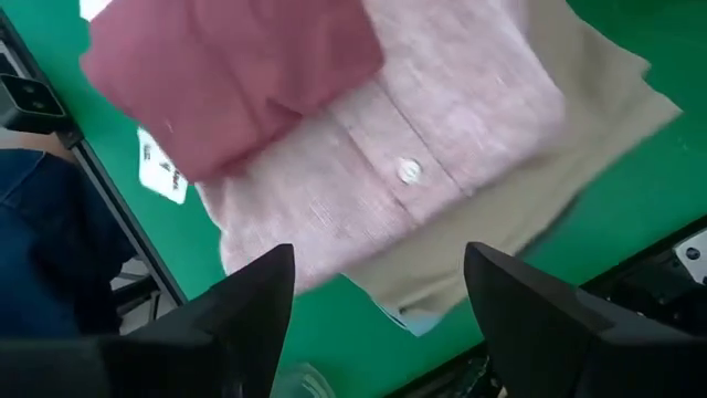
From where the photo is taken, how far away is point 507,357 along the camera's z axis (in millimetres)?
90

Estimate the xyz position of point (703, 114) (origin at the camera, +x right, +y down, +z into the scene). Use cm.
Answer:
(29.2, -7.0, 29.6)

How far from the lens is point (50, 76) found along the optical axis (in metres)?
0.370

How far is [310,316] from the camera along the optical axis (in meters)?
0.357

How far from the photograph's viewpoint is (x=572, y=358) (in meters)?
0.066

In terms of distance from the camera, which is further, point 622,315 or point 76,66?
point 76,66

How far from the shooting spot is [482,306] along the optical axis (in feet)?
0.337

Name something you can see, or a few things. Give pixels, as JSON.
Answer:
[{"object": "pink shirt", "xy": [443, 144]}]

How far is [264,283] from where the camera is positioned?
0.076 metres

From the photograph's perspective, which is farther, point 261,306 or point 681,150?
point 681,150

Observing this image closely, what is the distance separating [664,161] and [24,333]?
723mm

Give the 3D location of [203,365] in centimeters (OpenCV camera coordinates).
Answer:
(-2.2, 2.4, 5.2)

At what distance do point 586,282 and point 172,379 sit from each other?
1.176ft

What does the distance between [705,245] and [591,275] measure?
3.17 inches

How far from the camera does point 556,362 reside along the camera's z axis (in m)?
0.071

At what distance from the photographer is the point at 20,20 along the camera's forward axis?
1.206ft

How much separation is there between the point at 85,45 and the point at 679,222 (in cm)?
58.3
